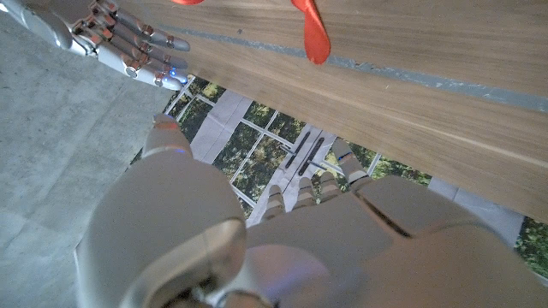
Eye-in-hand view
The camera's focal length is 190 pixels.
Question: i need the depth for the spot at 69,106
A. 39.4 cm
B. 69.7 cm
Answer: B

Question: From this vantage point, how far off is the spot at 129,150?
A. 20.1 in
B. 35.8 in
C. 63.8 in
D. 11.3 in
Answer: B

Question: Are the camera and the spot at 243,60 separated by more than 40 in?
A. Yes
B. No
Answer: B

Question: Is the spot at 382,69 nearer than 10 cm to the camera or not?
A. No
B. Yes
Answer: A

